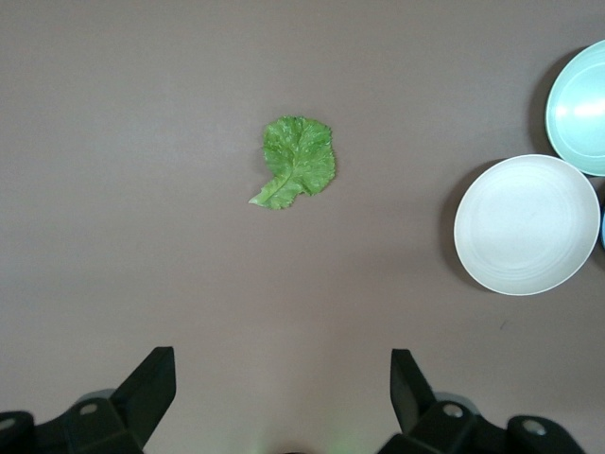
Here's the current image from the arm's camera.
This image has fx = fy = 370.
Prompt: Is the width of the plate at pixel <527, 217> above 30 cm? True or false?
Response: False

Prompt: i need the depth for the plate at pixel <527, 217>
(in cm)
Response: That's 59.3 cm.

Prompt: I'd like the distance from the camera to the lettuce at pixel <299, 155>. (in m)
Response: The lettuce at pixel <299, 155> sits about 0.589 m away.

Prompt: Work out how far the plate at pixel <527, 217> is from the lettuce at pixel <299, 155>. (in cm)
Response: Close to 38.5 cm.

